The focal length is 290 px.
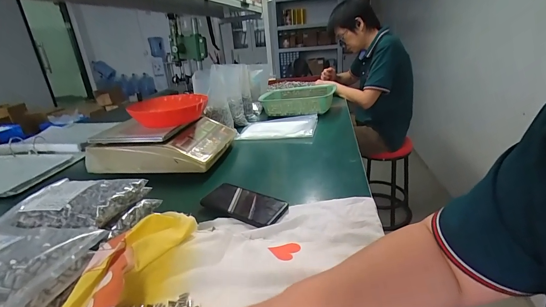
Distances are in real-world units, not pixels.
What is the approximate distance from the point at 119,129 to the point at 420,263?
710 millimetres

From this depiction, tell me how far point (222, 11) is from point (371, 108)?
96.2 cm

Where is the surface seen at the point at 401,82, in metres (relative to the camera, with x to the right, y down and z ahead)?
(0.574, -0.315, 1.295)

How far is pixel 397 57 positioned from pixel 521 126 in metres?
1.092

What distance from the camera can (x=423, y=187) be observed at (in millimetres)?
1651

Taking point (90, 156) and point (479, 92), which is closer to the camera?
point (90, 156)

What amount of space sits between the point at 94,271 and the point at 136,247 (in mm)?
52

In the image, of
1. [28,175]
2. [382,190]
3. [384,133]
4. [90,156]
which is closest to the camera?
[90,156]

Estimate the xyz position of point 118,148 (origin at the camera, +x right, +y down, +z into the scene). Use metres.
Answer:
(-0.371, -0.012, 0.696)

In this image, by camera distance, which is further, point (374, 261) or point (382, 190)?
point (382, 190)

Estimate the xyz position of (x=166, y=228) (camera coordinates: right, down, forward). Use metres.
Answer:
(-0.159, 0.111, 0.433)

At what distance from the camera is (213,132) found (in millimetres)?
834

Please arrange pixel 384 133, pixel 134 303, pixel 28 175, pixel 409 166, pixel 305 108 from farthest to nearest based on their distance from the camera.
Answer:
1. pixel 409 166
2. pixel 384 133
3. pixel 305 108
4. pixel 28 175
5. pixel 134 303

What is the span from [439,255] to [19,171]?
3.475 ft

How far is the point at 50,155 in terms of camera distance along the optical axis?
90.7 cm

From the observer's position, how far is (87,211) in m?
0.412

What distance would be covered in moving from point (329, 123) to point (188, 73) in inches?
39.70

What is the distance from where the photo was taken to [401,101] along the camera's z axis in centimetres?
133.7

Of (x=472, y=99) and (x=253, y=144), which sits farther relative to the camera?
(x=472, y=99)

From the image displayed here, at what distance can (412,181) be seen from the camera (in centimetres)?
162.3

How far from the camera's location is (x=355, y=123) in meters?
1.492

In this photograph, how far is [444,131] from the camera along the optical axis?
1605mm

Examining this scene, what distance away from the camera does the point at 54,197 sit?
43.7cm
